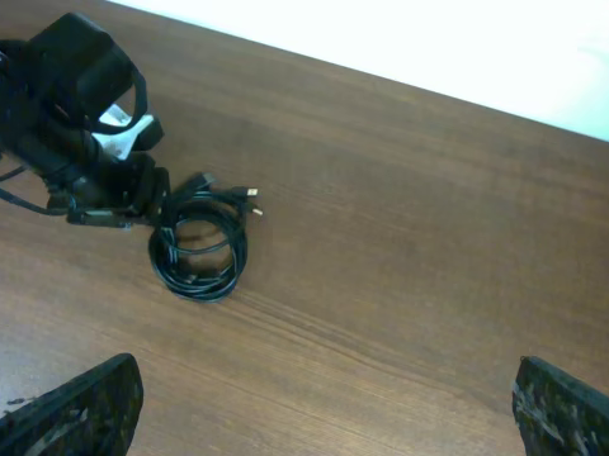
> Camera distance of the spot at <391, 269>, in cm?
51.4 centimetres.
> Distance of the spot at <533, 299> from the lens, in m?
About 0.494 metres from the camera.
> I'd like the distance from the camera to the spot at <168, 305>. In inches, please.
The spot at <168, 305> sits about 19.7 inches away.
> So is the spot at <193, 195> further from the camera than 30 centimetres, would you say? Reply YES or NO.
YES
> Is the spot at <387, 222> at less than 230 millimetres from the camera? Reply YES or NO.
NO
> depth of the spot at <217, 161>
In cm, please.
Approximately 58.2 centimetres.
